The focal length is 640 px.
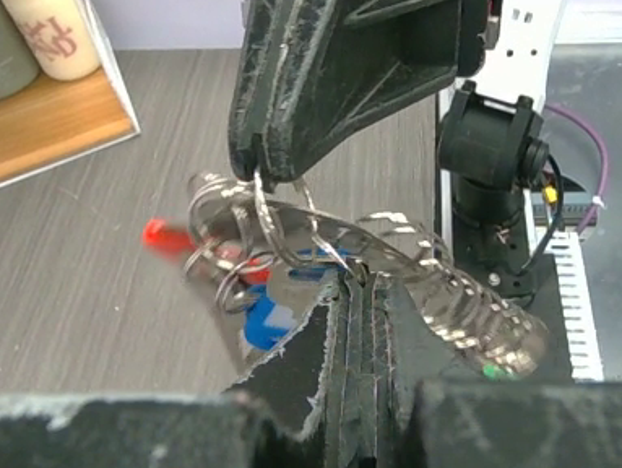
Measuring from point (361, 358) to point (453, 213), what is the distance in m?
0.520

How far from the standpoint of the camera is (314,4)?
12.4 cm

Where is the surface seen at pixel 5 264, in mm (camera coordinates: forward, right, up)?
(654, -296, -29)

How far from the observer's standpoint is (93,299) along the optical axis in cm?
61.4

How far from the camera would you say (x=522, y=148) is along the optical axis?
478 mm

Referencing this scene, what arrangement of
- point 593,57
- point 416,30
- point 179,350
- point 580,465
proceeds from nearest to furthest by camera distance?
1. point 580,465
2. point 416,30
3. point 179,350
4. point 593,57

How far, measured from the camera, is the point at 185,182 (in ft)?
2.247

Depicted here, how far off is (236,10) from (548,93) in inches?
15.56

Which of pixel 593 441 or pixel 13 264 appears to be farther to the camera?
pixel 13 264

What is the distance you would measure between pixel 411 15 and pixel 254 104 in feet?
0.219

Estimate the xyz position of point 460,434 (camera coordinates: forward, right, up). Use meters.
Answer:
(0.033, 0.008, -0.011)

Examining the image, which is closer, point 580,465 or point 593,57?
point 580,465

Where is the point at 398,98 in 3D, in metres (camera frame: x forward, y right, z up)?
(0.158, 0.022, 0.034)

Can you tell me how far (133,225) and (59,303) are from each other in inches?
3.97

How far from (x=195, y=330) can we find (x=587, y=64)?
0.524 meters

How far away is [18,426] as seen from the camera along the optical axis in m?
0.035

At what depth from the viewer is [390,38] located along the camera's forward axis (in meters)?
0.162

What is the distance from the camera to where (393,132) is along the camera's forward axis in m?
0.689

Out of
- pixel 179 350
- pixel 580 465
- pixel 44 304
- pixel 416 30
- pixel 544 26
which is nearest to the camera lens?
pixel 580 465

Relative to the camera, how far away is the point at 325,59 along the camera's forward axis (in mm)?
124

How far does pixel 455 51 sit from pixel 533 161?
34.1 cm

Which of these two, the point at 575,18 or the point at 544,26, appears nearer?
the point at 544,26

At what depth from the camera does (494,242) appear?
1.877 ft
